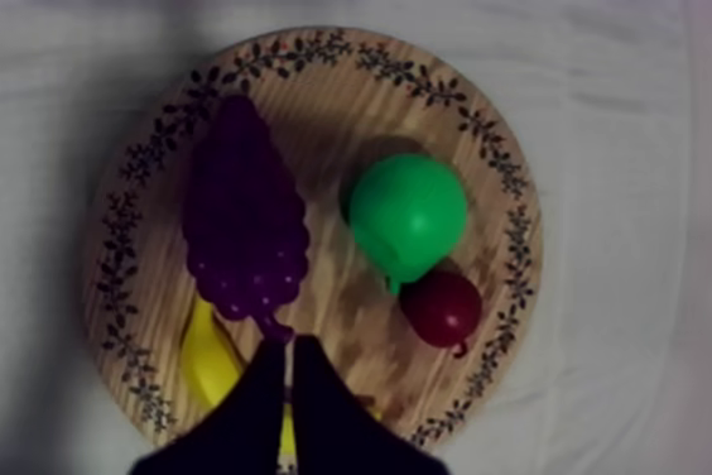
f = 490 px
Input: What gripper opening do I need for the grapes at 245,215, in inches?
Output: ~2.3in.
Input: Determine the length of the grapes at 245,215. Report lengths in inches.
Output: ~4.4in.
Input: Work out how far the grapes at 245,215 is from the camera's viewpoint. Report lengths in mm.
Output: ~229mm.
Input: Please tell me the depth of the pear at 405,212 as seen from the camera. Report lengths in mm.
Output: ~243mm.
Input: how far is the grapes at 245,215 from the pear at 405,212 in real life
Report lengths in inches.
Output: ~3.1in.
